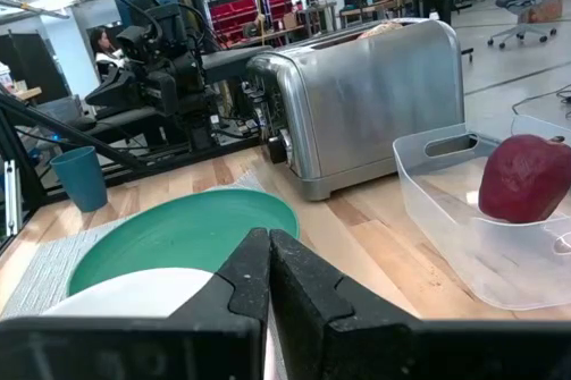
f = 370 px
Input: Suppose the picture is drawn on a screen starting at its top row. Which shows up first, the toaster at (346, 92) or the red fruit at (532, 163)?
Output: the toaster
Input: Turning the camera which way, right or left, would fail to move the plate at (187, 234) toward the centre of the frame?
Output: right
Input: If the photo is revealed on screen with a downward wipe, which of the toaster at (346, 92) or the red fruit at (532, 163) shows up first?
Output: the toaster
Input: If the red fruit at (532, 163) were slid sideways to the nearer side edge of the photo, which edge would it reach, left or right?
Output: right
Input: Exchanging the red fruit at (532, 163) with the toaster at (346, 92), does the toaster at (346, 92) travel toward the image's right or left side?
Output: right
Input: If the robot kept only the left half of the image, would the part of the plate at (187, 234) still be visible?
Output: yes
